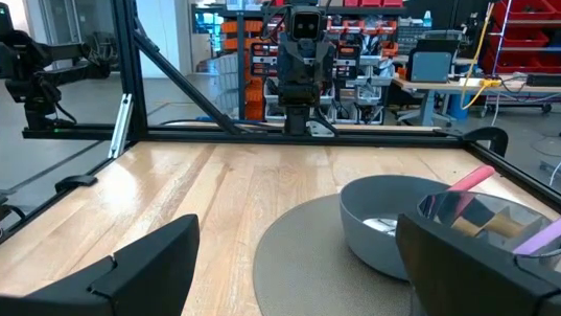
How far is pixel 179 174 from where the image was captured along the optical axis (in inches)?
23.41

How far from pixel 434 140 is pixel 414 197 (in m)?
0.366

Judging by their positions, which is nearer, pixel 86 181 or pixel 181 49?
pixel 86 181

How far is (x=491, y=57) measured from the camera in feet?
12.322

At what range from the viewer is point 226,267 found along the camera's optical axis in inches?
14.15

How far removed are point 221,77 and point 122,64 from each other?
2.373 meters

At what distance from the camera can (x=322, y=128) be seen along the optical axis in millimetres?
782

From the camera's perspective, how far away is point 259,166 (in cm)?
63.4

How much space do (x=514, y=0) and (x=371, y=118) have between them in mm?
2778

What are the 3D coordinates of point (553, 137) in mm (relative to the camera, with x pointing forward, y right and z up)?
(3591, 2791, 206)

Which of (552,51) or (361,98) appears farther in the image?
(552,51)

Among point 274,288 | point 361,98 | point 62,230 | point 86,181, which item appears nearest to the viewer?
point 274,288

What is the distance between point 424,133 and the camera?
31.41 inches

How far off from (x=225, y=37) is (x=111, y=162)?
229.4cm

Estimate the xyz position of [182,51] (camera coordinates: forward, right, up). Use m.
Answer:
(5.039, -1.479, 1.589)

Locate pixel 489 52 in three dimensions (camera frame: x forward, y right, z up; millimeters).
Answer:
(3757, 2239, 1126)

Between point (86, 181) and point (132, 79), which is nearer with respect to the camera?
point (86, 181)

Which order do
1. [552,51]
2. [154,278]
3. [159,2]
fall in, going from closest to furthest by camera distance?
[154,278] → [552,51] → [159,2]

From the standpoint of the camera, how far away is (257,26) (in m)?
2.621

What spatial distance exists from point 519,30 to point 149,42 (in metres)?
4.283

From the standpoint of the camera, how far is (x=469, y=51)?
3541 mm

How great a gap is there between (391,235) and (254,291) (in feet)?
0.463

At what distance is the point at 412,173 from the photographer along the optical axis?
0.614 meters
